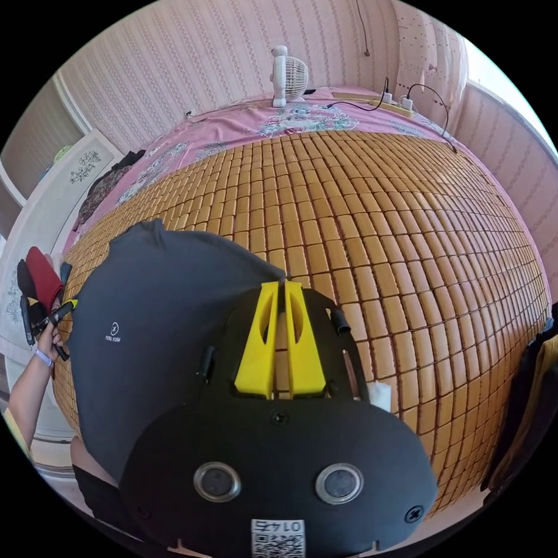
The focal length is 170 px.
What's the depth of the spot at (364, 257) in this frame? 16.9 cm
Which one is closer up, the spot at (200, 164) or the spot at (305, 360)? The spot at (305, 360)
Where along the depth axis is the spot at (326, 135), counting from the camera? 30.3 cm
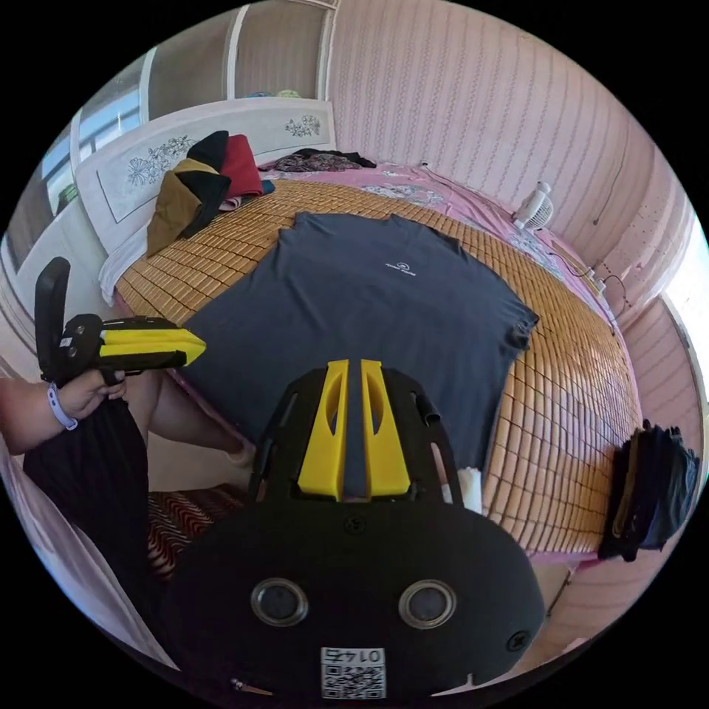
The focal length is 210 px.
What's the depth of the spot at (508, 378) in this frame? 25.2 cm
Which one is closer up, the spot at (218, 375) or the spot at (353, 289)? The spot at (218, 375)
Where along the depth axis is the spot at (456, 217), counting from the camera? 56.4 cm
